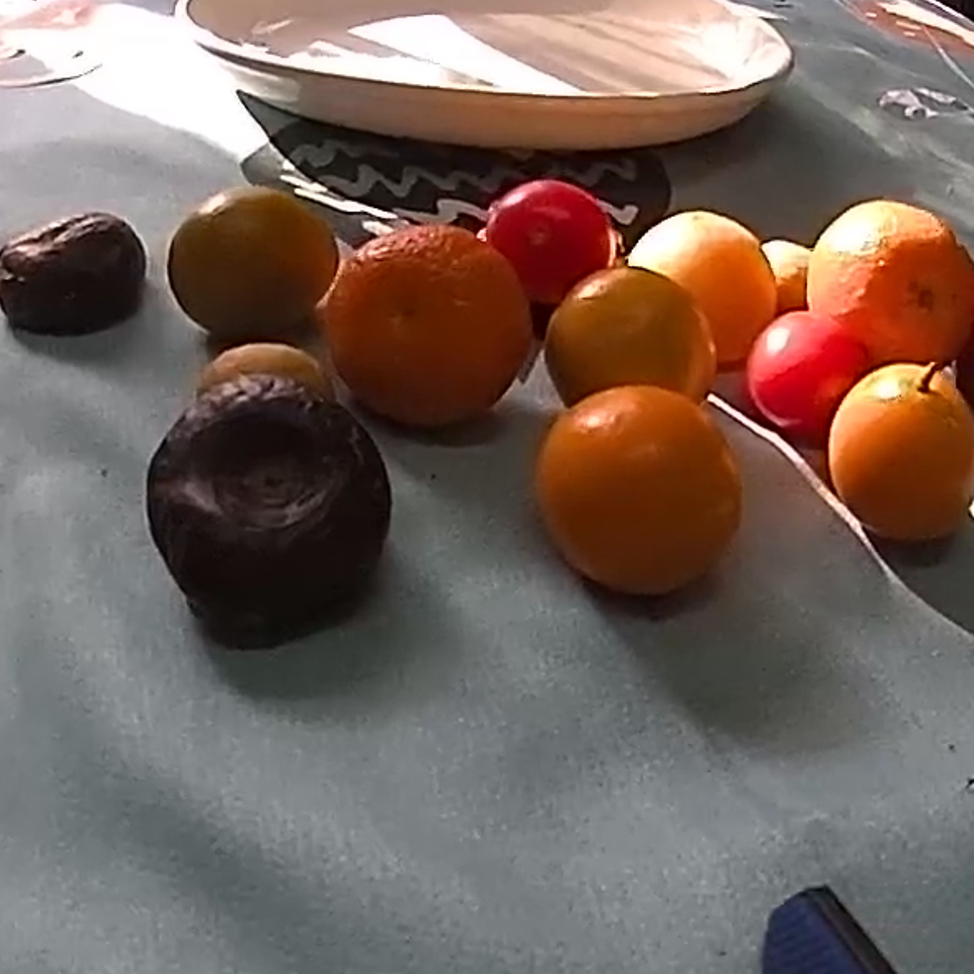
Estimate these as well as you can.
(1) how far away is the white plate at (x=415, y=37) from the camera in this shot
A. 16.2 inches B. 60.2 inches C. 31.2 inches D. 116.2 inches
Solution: A.
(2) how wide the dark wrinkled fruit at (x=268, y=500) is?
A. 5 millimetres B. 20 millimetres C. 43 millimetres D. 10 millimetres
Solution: C.
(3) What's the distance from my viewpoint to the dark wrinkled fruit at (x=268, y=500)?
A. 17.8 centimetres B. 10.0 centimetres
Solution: A.
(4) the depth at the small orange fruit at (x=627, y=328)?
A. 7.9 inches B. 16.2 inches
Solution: A.
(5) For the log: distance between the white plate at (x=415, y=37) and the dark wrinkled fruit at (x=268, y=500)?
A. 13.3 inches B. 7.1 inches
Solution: A.
